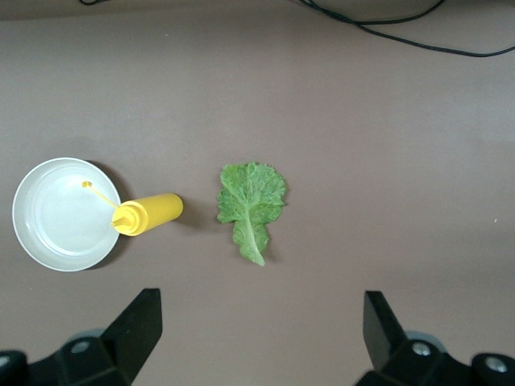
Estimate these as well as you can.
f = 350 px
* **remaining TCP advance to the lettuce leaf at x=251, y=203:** 41 cm.
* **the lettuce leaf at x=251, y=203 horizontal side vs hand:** Left.
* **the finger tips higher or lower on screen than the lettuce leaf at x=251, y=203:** Lower.
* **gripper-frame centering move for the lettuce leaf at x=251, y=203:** 5 cm left / 4 cm down.
